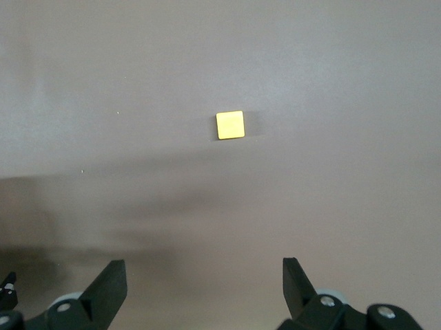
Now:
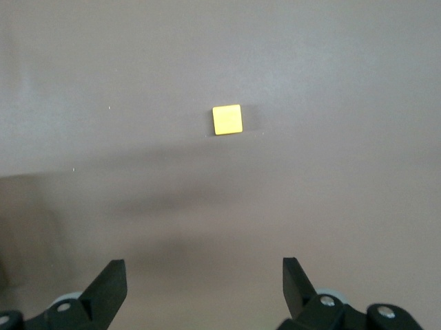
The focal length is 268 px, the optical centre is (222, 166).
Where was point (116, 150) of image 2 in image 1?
[123, 154]
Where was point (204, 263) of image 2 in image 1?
[207, 264]
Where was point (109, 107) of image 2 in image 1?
[118, 112]
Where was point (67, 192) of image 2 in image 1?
[75, 193]
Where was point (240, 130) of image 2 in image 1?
[243, 135]
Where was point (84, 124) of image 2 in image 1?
[93, 128]
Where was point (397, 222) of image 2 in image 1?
[393, 225]
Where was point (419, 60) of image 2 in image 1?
[412, 71]
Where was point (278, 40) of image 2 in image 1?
[279, 51]
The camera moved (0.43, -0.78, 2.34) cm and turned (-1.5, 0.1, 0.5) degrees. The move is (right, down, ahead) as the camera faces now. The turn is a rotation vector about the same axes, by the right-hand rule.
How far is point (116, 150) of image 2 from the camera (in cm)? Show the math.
In image 1: (123, 154)
Lens distortion: small
Without the rotation = (123, 154) rotated by (1.5, -0.1, -0.5) degrees = (122, 148)
Parallax in x = 122 - 116 = 6 px, too small to triangulate
Estimated depth ≈ 54.4 cm
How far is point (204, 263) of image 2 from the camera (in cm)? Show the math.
In image 1: (207, 264)
Lens distortion: small
Without the rotation = (207, 264) rotated by (1.5, -0.1, -0.5) degrees = (207, 256)
Parallax in y = 256 - 263 = -7 px, too small to triangulate
Estimated depth ≈ 59.0 cm
